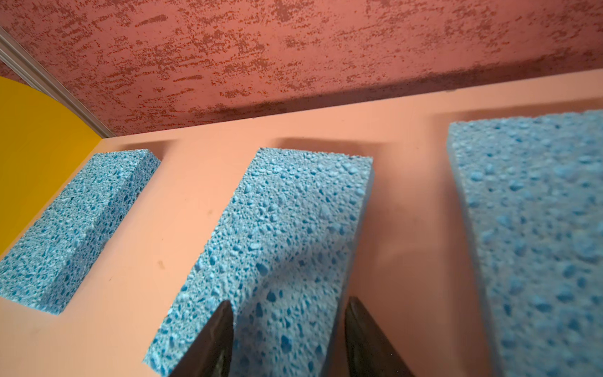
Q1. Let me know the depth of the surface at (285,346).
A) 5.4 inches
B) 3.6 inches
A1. B

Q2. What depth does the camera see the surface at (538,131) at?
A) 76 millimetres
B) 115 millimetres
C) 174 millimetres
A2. B

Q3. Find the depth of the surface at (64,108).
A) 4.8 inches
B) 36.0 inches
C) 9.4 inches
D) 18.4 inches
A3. C

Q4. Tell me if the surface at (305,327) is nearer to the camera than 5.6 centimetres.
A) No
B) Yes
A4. A

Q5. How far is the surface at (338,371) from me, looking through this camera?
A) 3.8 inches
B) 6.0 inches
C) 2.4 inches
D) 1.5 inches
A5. A

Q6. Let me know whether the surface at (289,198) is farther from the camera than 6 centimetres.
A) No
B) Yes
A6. B

